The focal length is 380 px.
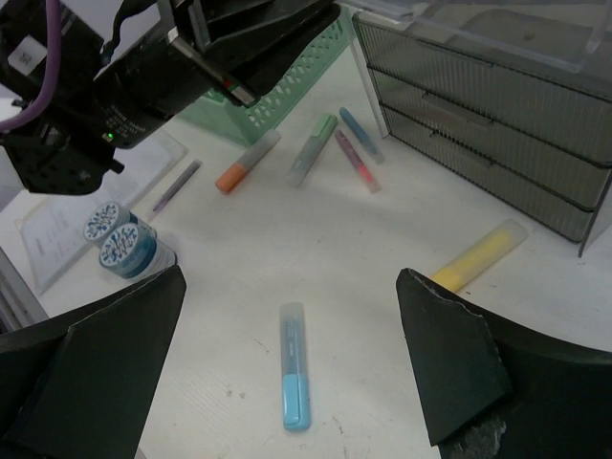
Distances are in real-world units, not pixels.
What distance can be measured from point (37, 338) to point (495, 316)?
0.11 metres

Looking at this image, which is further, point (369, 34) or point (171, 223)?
point (171, 223)

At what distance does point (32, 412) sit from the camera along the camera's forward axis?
0.07m

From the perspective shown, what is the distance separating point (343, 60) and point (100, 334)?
587 mm

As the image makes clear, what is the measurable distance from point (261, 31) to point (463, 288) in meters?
0.27

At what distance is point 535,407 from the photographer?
6.2 cm

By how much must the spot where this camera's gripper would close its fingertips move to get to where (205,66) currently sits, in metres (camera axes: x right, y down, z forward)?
(-0.058, -0.124, 0.088)

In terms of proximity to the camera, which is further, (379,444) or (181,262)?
(181,262)

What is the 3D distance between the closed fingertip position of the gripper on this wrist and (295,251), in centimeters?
28.3

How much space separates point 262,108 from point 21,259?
52.0cm

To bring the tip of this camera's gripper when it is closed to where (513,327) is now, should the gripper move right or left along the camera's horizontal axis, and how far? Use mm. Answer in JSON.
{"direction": "right", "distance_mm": 55}

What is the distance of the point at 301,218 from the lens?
1.493 ft

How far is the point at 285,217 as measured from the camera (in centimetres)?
46.5

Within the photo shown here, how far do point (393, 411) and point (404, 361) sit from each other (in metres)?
0.04

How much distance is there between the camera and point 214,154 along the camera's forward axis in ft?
1.95

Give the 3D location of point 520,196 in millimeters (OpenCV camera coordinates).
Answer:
(186, -34, 322)

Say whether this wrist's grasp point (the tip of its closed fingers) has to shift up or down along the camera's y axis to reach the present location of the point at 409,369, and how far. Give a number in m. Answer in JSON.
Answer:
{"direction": "down", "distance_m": 0.099}

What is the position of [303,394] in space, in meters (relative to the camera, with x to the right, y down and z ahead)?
(-0.002, 0.142, 0.333)

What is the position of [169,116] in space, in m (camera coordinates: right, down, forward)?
(-0.108, -0.094, 0.294)

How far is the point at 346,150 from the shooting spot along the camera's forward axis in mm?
478

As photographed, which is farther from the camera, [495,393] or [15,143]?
[15,143]

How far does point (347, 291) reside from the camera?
1.249ft

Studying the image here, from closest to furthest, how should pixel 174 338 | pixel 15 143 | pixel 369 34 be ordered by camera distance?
pixel 15 143 → pixel 369 34 → pixel 174 338

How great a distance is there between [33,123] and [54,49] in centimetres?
7.5

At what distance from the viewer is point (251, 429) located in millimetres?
347

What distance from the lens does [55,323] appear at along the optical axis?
0.09m

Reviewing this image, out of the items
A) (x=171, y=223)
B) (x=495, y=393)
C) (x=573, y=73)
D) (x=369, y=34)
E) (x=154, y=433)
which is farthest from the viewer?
(x=171, y=223)
